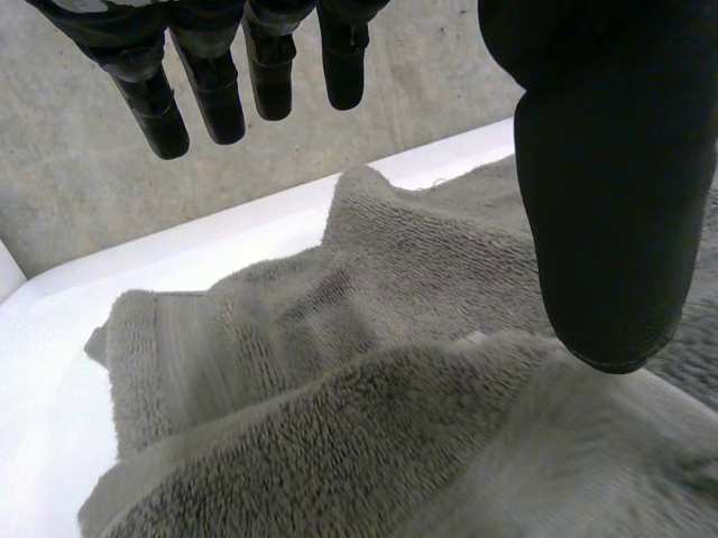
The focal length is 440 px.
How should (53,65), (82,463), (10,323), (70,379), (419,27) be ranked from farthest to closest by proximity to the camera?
(419,27) > (53,65) > (10,323) > (70,379) > (82,463)

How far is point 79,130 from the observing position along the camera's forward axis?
22.20 inches

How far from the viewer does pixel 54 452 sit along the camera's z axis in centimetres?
23.1

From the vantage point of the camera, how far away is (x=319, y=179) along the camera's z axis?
0.659m

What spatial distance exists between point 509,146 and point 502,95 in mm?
165

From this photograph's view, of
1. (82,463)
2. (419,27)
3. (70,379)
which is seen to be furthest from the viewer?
(419,27)

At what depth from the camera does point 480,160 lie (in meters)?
0.551

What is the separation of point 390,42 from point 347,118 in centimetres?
12.3

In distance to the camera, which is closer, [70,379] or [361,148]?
[70,379]

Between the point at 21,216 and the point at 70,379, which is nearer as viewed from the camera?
the point at 70,379

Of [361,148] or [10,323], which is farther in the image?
[361,148]

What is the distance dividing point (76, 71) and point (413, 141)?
1.510 ft

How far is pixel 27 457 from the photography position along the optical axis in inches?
9.20

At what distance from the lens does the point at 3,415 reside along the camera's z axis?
28.0 centimetres

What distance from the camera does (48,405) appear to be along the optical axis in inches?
10.81

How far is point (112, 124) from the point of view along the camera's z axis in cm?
57.1

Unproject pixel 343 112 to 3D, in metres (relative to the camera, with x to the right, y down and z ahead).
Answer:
(-0.024, -0.235, 0.644)

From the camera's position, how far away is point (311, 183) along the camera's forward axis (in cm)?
65.7

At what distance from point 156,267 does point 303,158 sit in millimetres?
275

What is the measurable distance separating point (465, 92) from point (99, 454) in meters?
0.663

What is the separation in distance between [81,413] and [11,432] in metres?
0.045

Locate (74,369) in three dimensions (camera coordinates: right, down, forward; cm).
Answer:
(-20.2, 6.8, 30.8)

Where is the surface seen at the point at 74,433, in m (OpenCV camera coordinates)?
(-0.158, 0.089, 0.241)
